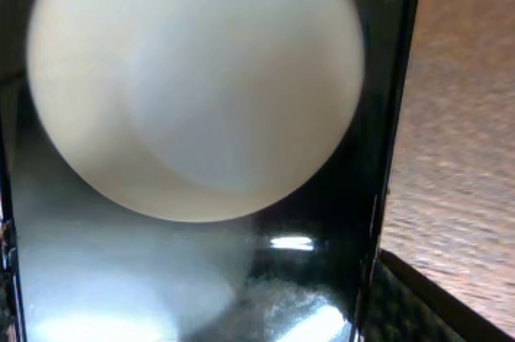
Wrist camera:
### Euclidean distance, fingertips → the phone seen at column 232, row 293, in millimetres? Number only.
13

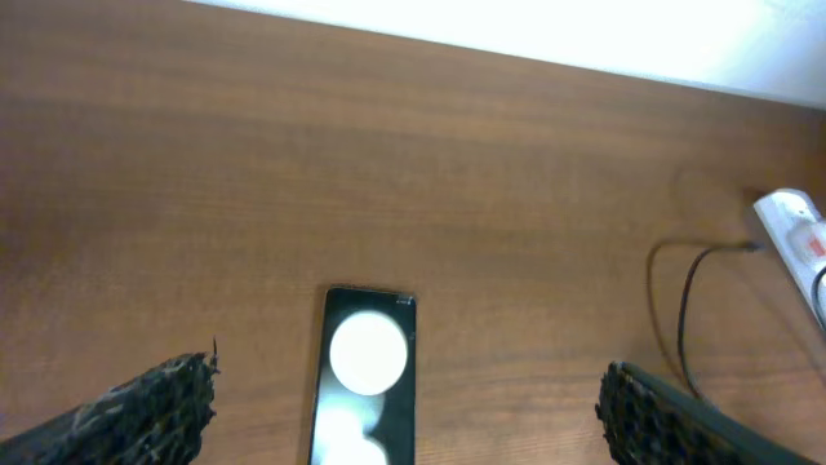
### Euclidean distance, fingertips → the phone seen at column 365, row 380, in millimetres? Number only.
215

